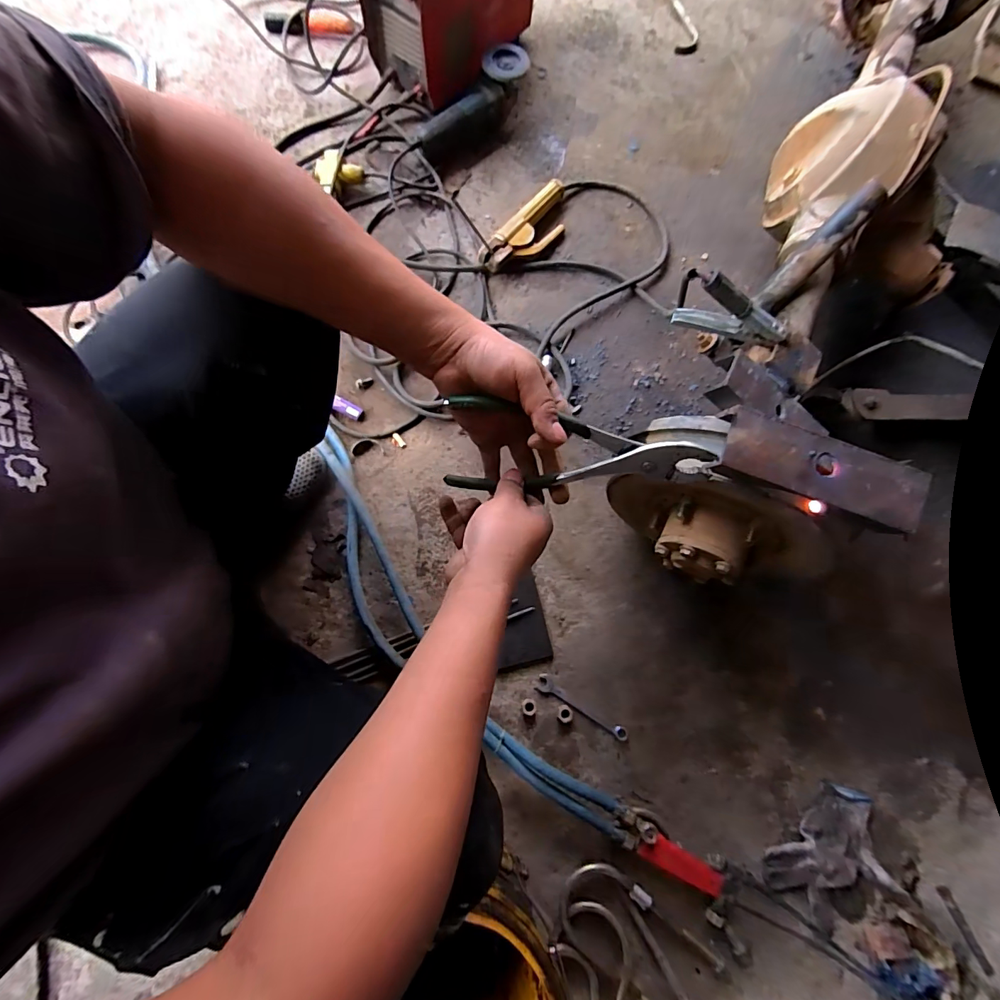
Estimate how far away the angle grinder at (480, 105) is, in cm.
91.6
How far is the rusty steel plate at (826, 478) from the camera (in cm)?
44.0
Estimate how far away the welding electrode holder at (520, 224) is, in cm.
88.3
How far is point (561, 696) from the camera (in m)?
0.684
